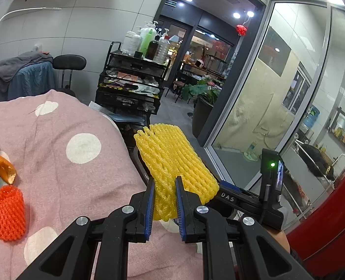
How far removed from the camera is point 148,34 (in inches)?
30.52

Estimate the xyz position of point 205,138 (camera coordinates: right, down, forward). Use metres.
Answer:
(0.409, -0.023, 1.819)

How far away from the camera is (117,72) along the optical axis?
0.695 meters

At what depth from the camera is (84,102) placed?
1190 mm

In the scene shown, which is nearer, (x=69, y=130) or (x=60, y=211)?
(x=60, y=211)

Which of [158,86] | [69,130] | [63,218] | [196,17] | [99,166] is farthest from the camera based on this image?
[196,17]

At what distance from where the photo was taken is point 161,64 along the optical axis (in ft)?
2.553

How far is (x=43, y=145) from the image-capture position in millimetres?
200

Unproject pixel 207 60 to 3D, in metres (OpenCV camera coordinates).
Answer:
(1.054, -2.382, 3.990)

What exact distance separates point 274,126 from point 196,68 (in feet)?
9.034

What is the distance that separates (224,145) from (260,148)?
767mm

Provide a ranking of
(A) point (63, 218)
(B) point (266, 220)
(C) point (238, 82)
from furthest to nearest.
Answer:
1. (C) point (238, 82)
2. (B) point (266, 220)
3. (A) point (63, 218)

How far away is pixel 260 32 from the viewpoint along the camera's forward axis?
108.8 centimetres

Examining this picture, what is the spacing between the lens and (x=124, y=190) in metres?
0.198

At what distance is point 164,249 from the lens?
148 millimetres

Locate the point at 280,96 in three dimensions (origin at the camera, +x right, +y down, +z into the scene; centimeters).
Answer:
(151.0, -61.1, 164.2)

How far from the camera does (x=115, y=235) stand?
54mm

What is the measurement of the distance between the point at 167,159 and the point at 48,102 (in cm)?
36.2

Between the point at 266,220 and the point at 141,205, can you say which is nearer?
the point at 141,205

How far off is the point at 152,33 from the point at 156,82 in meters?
0.340

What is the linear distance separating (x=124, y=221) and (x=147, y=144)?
82 millimetres

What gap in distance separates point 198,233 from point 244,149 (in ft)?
7.264

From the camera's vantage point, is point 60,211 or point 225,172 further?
point 225,172
